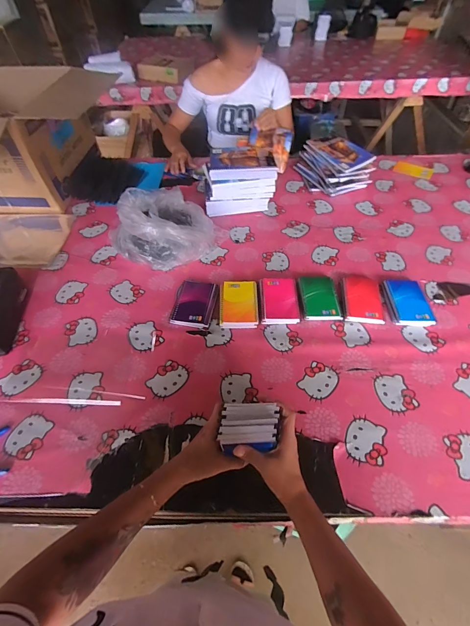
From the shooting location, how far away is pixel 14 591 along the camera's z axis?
1.127 feet

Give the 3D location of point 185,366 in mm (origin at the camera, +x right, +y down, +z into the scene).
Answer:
(-108, 118, 692)

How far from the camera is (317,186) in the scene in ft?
3.759

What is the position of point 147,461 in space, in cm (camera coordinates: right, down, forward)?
(-16.0, 27.1, 57.4)

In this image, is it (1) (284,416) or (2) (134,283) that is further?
(2) (134,283)

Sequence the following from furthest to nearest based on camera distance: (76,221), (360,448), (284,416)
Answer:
(76,221) > (360,448) > (284,416)

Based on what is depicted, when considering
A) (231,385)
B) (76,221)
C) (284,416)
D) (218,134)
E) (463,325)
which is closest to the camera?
(284,416)

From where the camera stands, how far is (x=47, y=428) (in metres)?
0.619

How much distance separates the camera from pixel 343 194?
1104mm

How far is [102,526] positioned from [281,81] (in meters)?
1.535

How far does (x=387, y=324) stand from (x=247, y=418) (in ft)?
1.498

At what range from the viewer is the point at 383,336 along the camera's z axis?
72.9 cm

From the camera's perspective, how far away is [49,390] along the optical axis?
66.8cm

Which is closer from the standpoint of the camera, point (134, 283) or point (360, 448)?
point (360, 448)

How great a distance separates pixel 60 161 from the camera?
3.535ft

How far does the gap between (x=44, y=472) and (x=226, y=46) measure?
1506 mm

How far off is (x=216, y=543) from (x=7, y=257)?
1322mm

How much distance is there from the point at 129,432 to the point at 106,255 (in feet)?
1.821

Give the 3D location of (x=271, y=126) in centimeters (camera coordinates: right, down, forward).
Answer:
(14.4, -72.5, 122.4)

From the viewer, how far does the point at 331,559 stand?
403 millimetres

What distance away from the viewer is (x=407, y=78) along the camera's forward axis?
76.35 inches

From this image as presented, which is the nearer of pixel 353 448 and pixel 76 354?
pixel 353 448

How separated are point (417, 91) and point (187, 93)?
1.603 metres
